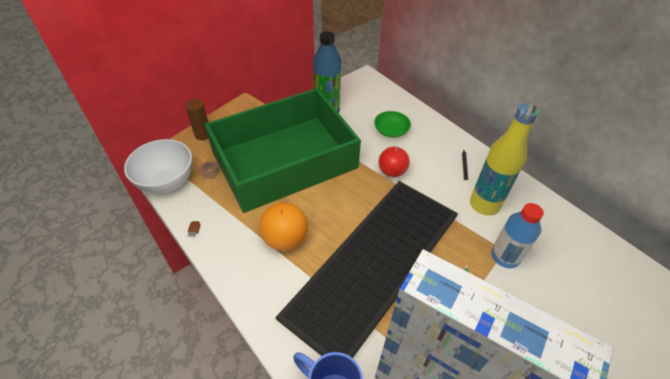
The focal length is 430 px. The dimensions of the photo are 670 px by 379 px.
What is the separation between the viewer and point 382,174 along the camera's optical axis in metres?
0.872

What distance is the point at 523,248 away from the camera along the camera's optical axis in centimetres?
68.7

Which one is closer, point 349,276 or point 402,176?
point 349,276

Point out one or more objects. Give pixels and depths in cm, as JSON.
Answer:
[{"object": "bowl", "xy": [392, 124], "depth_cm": 96.5}, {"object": "cylinder", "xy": [197, 118], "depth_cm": 88.0}, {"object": "bin", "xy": [280, 145], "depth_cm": 91.7}]

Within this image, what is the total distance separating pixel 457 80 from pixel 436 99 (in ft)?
0.288

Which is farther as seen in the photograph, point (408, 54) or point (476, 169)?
point (408, 54)

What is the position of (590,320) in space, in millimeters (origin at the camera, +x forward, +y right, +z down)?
(680, 405, 207)

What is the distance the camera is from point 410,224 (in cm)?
77.3

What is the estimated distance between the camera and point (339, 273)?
2.320 feet

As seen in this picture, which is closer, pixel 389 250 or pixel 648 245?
pixel 389 250

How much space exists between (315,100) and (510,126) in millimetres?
422

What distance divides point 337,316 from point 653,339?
48.8 centimetres

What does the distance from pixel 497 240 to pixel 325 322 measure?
0.322 metres

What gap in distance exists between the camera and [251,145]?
3.004ft

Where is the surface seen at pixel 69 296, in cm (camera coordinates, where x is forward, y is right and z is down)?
(147.6, -91.5, 36.8)

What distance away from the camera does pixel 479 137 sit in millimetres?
1002

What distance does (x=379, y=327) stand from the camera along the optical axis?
0.667 meters

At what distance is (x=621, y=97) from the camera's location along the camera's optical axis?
0.712 m
